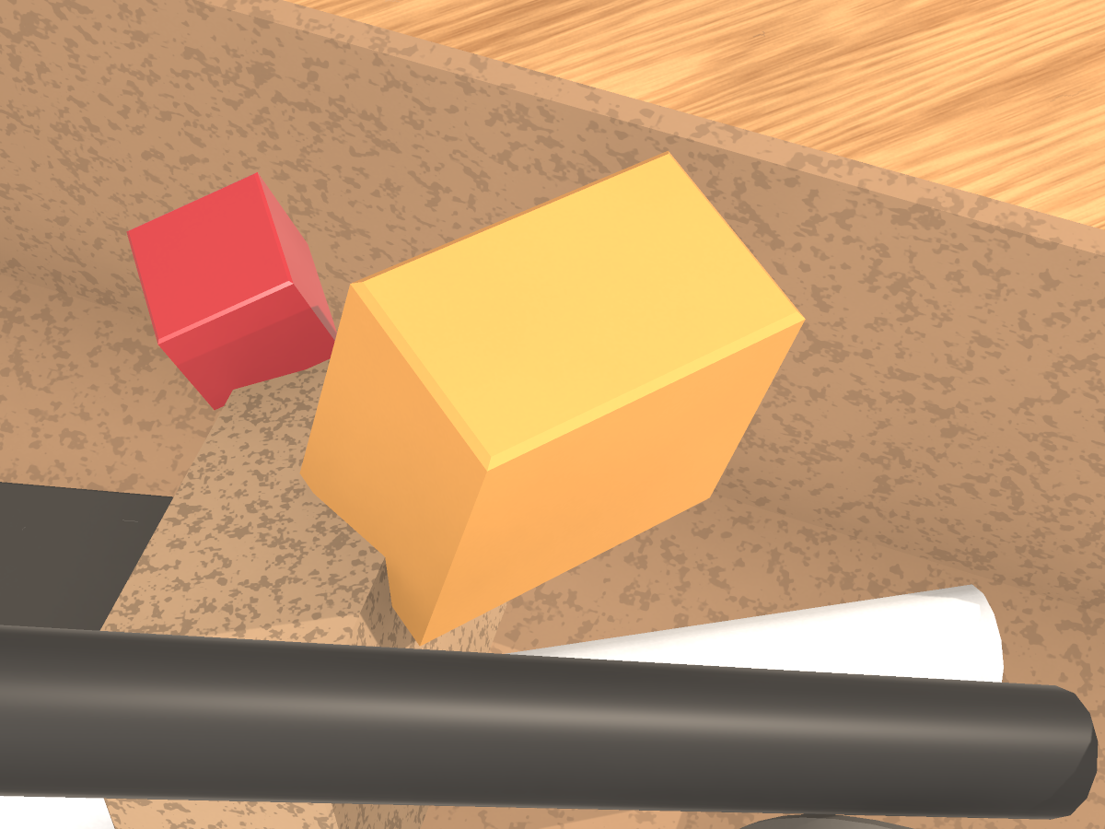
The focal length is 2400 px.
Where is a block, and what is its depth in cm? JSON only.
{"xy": [543, 390], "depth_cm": 38.5}
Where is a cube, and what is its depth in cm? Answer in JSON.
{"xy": [232, 290], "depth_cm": 44.2}
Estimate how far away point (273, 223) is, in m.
0.45
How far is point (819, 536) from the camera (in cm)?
54.3
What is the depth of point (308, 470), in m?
0.43
